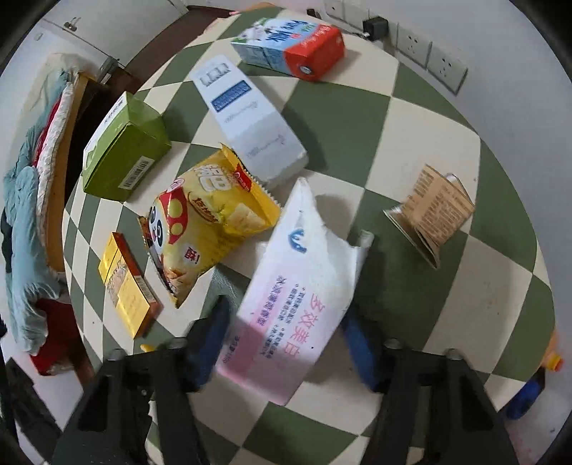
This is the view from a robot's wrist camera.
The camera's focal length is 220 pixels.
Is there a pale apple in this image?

No.

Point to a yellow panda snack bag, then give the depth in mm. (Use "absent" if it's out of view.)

211,218, 116 mm

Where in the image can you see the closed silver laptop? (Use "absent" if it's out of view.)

absent

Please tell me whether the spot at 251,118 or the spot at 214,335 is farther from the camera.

The spot at 251,118.

